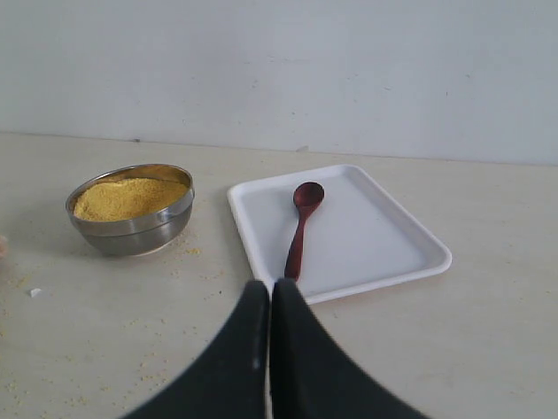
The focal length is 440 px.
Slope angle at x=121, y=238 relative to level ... 73°
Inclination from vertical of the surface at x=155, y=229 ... 15°
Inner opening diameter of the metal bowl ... 0.132 meters
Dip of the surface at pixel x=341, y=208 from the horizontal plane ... 1°
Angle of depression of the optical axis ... 31°
